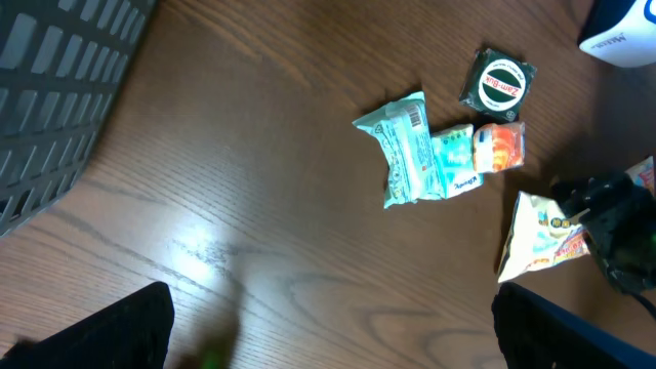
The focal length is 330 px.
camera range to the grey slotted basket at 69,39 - 8in
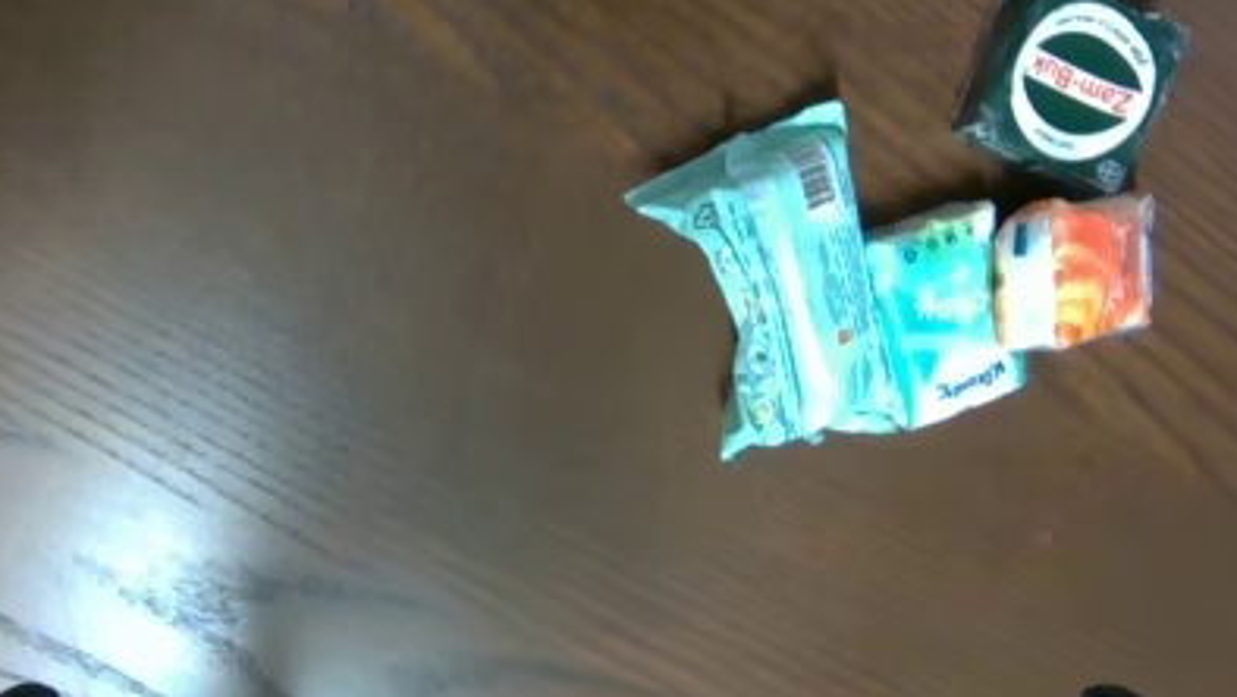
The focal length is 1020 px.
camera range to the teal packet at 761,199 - 14in
